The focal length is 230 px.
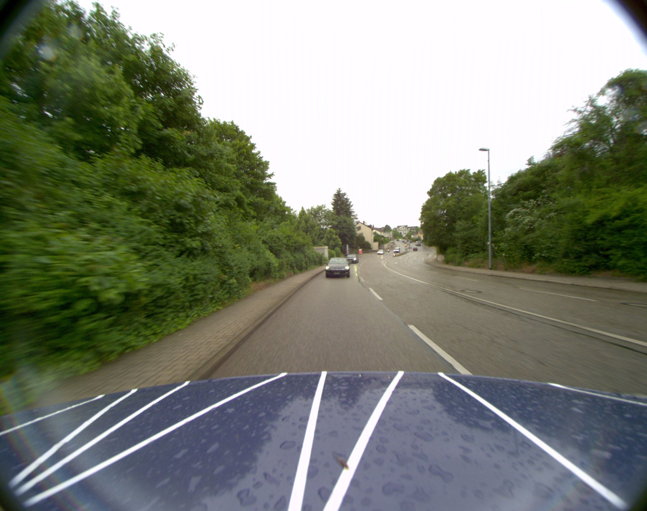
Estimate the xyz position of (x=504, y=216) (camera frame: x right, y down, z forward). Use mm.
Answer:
(13766, -3206, 17393)

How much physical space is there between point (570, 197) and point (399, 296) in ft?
49.4

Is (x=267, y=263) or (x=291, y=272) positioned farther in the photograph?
(x=291, y=272)

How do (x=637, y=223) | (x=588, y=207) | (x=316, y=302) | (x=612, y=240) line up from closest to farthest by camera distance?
(x=316, y=302) → (x=637, y=223) → (x=612, y=240) → (x=588, y=207)

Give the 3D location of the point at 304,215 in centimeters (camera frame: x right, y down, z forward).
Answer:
(-386, -835, 4425)

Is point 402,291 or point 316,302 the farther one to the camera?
point 402,291

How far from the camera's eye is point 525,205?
21.6 m

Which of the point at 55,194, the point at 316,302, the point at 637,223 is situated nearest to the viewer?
the point at 55,194

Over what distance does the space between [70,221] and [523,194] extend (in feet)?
89.2

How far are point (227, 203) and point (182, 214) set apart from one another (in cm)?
1190

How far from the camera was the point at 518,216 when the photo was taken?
17.8 metres

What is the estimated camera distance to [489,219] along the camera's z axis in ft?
64.3

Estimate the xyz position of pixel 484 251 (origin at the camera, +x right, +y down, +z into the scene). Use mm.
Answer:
(15389, -590, 21907)

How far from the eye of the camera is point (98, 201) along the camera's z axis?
497 centimetres

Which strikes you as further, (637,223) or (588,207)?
(588,207)

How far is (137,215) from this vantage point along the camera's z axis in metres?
5.21

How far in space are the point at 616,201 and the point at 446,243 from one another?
23014 mm

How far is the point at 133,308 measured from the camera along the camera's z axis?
13.0 ft

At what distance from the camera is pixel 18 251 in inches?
112

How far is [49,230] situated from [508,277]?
20.4 meters

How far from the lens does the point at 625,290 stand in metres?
8.94

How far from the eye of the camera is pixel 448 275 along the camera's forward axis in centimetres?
1665

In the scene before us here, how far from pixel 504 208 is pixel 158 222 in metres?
25.8
